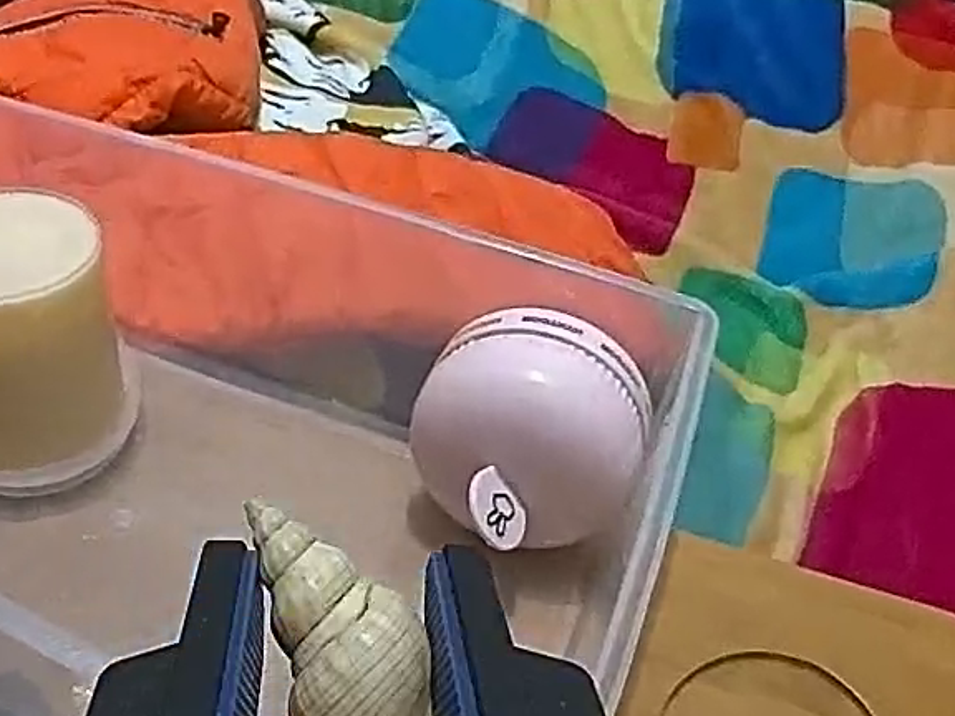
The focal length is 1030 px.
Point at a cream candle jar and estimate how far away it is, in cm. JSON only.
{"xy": [19, 353], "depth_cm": 25.2}
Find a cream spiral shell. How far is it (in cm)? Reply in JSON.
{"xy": [350, 652], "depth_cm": 11.0}
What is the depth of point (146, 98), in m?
0.44
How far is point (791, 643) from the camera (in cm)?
25.8
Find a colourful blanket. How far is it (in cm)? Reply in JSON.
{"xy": [930, 254], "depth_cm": 55.2}
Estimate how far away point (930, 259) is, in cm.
54.8
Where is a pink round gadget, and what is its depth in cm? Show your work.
Position in the image: (533, 428)
Endpoints: (529, 309), (529, 551)
Span in pixels = 551 - 309 = 242 px
Actual span ≈ 6.2 cm
Distance from the camera = focal length · actual span / span in pixels = 1030 · 6.2 / 242 = 26.4 cm
